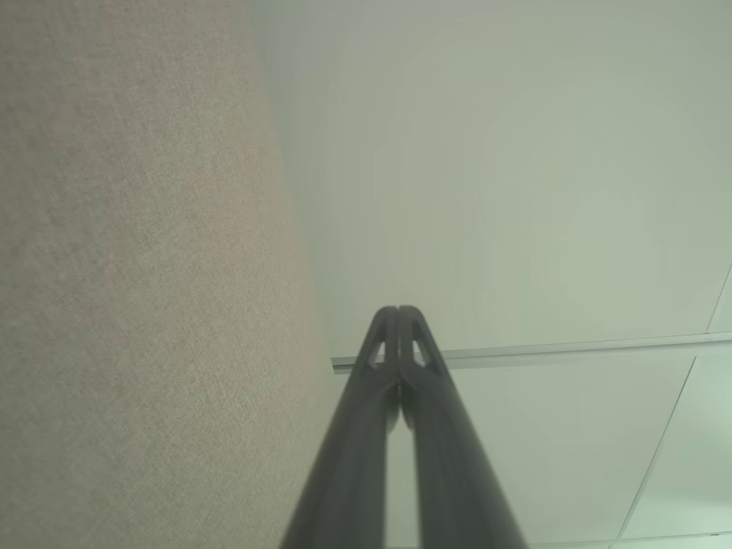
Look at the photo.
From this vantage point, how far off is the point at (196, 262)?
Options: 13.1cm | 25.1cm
25.1cm
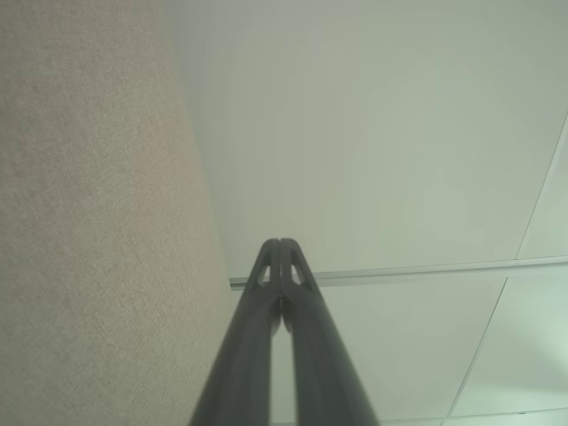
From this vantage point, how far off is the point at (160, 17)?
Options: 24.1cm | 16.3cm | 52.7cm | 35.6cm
35.6cm
